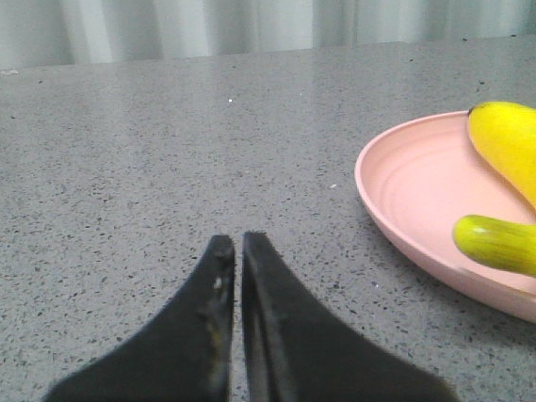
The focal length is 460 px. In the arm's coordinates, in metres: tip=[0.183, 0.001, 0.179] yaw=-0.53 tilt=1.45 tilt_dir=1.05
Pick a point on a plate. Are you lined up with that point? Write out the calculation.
Plate: at (421, 176)
Going straight down, the gripper lands: below the image
Offset right in the image ≈ 0.118 m
Offset up in the image ≈ 0.167 m
Image right, in the arm's axes = (cos(yaw), sin(yaw)) = (cos(-0.53), sin(-0.53)) = (0.863, -0.506)
Image up, in the arm's axes = (-sin(yaw), cos(yaw)) = (0.506, 0.863)
Move = offset right × image right + offset up × image up = 0.118 × (0.863, -0.506) + 0.167 × (0.506, 0.863) = (0.186, 0.084) m
New position = tip + move = (0.183, 0.001) + (0.186, 0.084) = (0.369, 0.085) m
Length of the move = √(0.186² + 0.084²) = 0.204 m
Lined up (within 0.02 m)? 0.204 ≥ 0.02, so no
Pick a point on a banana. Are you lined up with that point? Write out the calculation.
Banana: at (499, 244)
Going straight down, the gripper lands: below the image
Offset right in the image ≈ 0.088 m
Offset up in the image ≈ 0.035 m
Image right, in the arm's axes = (cos(yaw), sin(yaw)) = (cos(-0.53), sin(-0.53)) = (0.863, -0.506)
Image up, in the arm's axes = (-sin(yaw), cos(yaw)) = (0.506, 0.863)
Move = offset right × image right + offset up × image up = 0.088 × (0.863, -0.506) + 0.035 × (0.506, 0.863) = (0.094, -0.014) m
New position = tip + move = (0.183, 0.001) + (0.094, -0.014) = (0.277, -0.013) m
Length of the move = √(0.094² + (-0.014)²) = 0.095 m
Lined up (within 0.02 m)? 0.095 ≥ 0.02, so no
